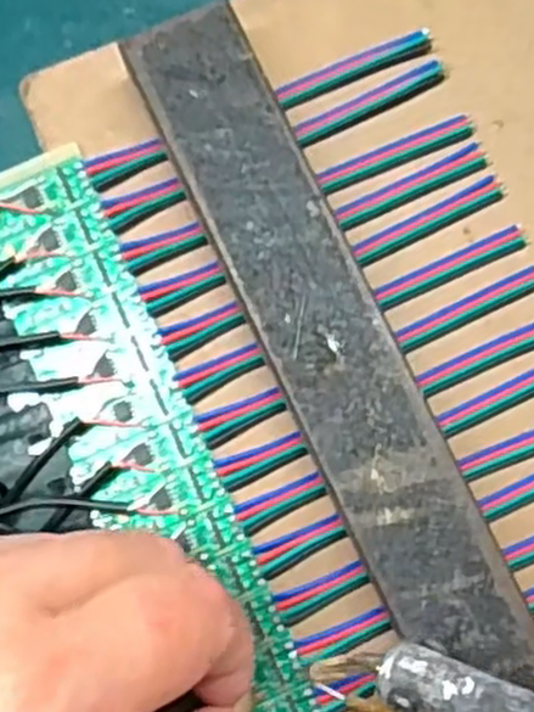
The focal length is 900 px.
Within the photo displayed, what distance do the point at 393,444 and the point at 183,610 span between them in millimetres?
66

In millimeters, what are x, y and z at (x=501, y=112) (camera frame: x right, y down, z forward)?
(62, -64, 240)

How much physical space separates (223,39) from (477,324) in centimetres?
9.4

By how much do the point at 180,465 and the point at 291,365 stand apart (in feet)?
0.127

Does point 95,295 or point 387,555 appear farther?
point 95,295

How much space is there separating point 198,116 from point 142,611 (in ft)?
0.394

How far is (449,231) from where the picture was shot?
0.769 ft

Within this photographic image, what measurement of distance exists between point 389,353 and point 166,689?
92mm

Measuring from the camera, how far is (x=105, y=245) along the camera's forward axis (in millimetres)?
235

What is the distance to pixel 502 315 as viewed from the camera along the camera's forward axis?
0.750 ft

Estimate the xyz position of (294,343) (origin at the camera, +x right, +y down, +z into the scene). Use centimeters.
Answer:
(0.7, -0.3, 21.3)

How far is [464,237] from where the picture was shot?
23.4 centimetres

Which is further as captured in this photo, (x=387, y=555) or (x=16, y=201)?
(x=16, y=201)

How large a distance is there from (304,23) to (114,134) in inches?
2.31

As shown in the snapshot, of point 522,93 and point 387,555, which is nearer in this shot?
point 387,555

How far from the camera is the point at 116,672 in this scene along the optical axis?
0.509 feet

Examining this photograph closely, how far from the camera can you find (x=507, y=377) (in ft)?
0.745

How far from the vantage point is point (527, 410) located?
0.225 m

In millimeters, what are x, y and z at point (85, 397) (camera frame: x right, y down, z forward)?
(-45, 11, 229)

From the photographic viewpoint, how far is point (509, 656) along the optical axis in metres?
0.197

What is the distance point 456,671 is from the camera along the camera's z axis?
6.82 inches
